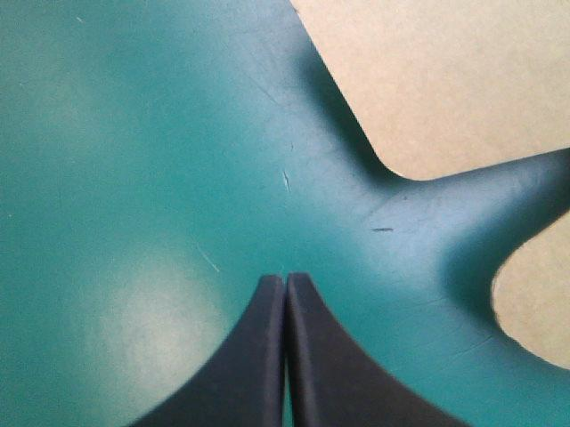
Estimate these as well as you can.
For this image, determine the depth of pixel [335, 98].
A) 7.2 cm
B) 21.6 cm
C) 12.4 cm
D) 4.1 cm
B
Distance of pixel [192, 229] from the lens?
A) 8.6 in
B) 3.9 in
A
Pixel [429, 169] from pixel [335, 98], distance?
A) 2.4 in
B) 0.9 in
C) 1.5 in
A
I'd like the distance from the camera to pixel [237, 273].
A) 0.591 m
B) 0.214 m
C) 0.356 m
B
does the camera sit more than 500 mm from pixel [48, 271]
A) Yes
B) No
B
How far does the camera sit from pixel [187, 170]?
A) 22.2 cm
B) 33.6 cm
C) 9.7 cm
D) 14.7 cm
A
